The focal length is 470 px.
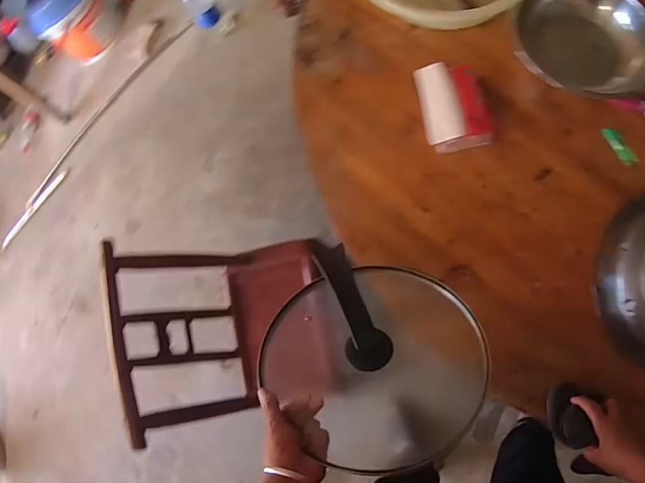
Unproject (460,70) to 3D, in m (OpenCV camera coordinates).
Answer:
(0.210, -0.280, 0.692)

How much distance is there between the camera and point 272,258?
3.745 ft

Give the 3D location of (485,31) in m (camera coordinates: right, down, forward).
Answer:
(0.267, -0.376, 0.724)

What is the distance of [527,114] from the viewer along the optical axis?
69.6 cm

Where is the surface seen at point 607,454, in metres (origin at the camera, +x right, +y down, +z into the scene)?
(0.360, 0.290, 0.485)

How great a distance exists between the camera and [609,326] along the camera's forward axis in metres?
0.600

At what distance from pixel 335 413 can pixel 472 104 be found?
918 mm

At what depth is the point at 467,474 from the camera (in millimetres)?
1172

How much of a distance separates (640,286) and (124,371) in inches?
34.77

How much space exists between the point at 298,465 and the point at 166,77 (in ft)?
5.329

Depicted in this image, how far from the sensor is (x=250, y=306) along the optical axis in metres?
1.135

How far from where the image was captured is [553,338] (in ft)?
2.067

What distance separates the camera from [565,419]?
1.869 ft

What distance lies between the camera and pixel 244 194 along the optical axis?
148.0cm

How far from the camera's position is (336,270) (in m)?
0.582
